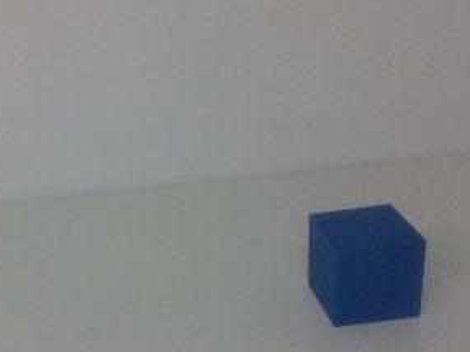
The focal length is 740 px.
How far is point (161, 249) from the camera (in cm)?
55.4
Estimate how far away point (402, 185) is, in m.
0.603
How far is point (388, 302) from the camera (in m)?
0.435
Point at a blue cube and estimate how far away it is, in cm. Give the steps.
Position in the image: (367, 244)
Edges: (308, 271), (422, 258)
Apparent span = √((422 − 308)² + (271 − 258)²) = 115 px
True span ≈ 6.9 cm
Distance = focal length × true span / apparent span = 740 × 6.9 / 115 = 44.4 cm
